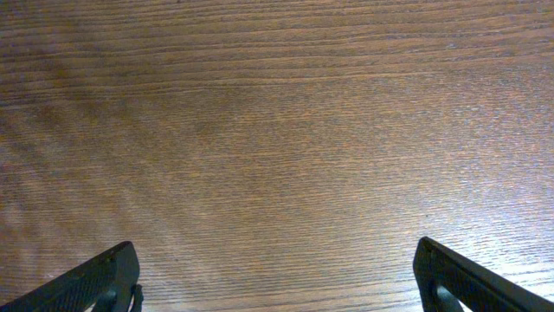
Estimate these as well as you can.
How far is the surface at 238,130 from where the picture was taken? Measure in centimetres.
The surface at 238,130 appears at a camera distance of 18.7 centimetres.
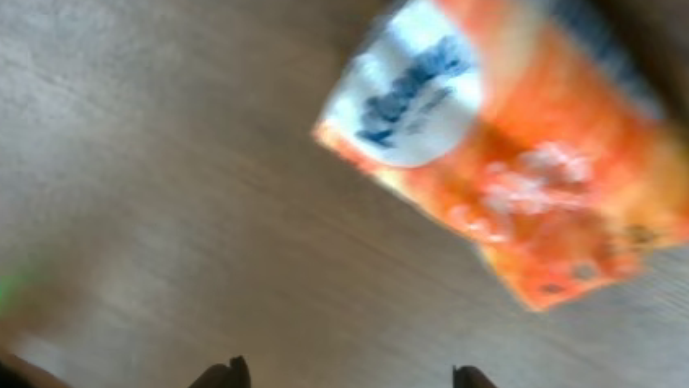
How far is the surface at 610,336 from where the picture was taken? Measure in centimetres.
The surface at 610,336 appears at a camera distance of 15.6 centimetres.
